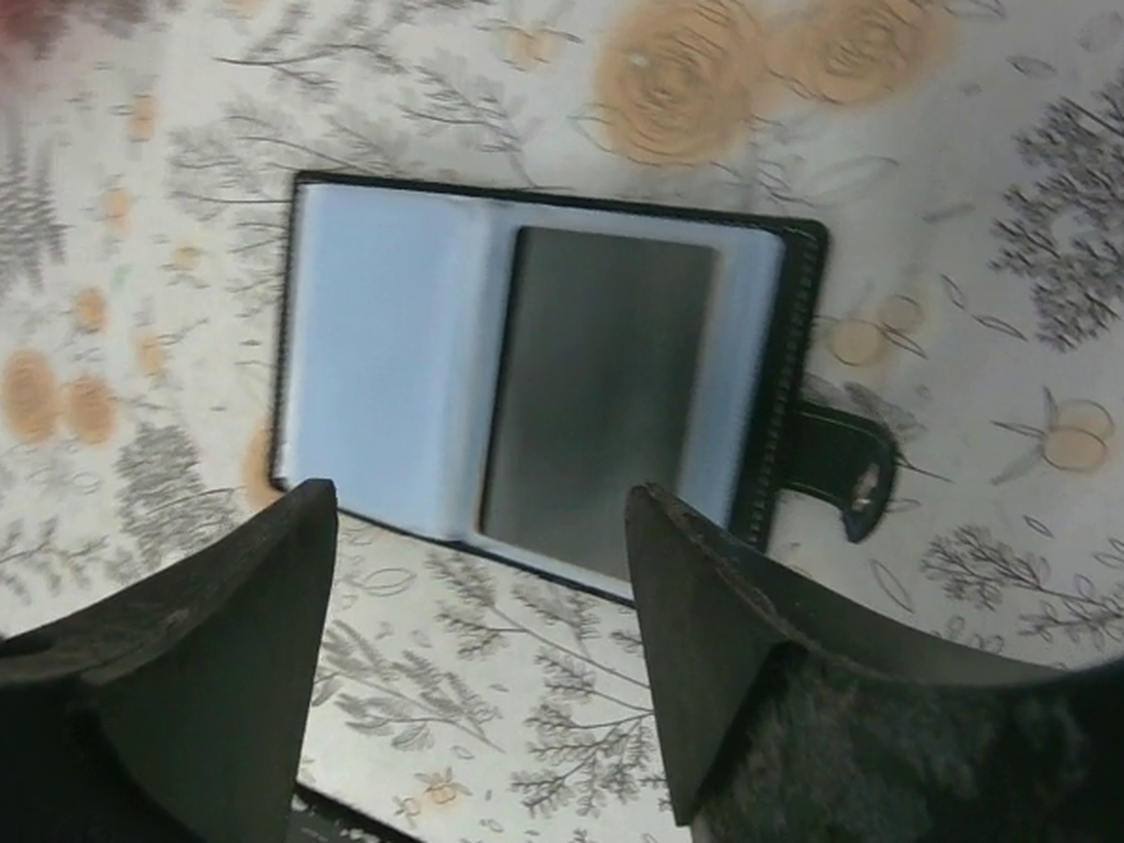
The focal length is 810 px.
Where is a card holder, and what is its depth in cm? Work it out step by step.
Location: (545, 344)
Edges: (278, 366), (883, 426)
Size in the image = √((883 − 278)² + (426 − 366)²) = 608 px
Physical size ≈ 17.2 cm
Depth = focal length × physical size ÷ size in the image = 810 × 17.2 ÷ 608 = 22.9 cm
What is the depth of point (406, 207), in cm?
22.6
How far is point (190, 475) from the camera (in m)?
0.297
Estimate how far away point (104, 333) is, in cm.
31.3
